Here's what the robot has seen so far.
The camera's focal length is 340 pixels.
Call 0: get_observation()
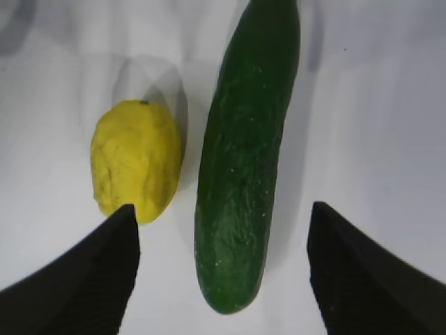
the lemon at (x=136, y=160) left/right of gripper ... left
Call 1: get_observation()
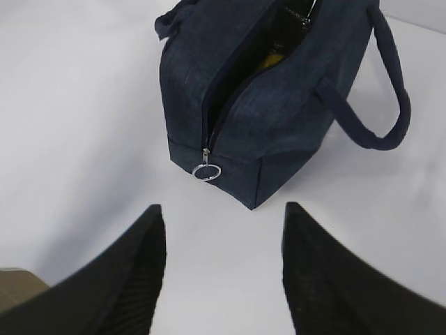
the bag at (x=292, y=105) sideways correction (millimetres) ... right by 59
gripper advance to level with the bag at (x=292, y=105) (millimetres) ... 159
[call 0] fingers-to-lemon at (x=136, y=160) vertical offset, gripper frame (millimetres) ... up by 3
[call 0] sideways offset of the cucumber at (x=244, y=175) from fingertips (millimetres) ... right by 12
